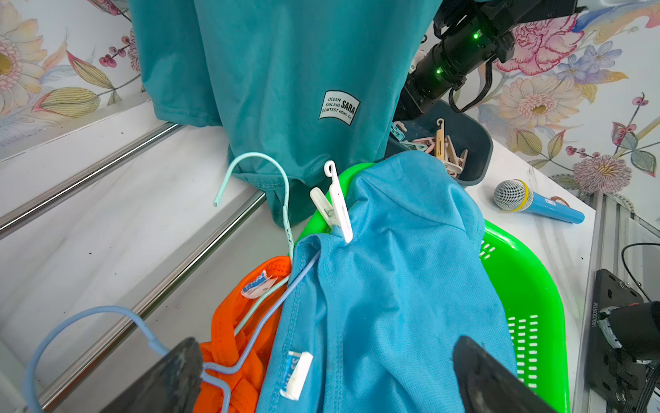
> Let me know the depth of the spot at pixel (180, 183).
The spot at pixel (180, 183) lies at roughly 34 centimetres from the camera.
> Going by depth from the camera, is the spot at pixel (474, 329) the nearer one relative to the spot at pixel (190, 92)?
yes
> Roughly how far is the spot at pixel (474, 329) from the spot at pixel (28, 128) in the actual scene?
The segment joining the spot at pixel (474, 329) and the spot at pixel (28, 128) has a length of 59 centimetres.
